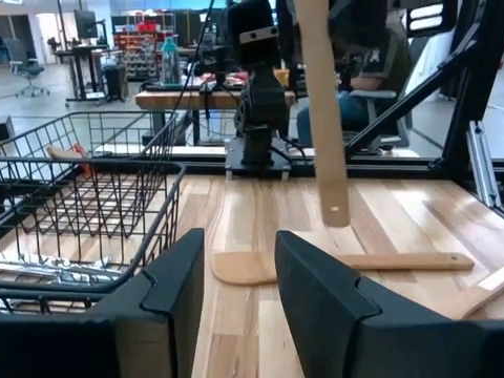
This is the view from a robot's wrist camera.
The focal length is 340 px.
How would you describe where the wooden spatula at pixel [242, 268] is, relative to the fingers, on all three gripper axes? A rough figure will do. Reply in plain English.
Looks like 3 cm right, 17 cm down and 26 cm forward.

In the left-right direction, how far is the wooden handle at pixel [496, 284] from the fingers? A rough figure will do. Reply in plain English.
Roughly 30 cm right for the wooden handle at pixel [496, 284].

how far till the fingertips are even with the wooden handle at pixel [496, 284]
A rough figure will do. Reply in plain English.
Roughly 21 cm.

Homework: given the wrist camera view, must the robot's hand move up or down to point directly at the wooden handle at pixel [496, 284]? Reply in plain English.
Go down.

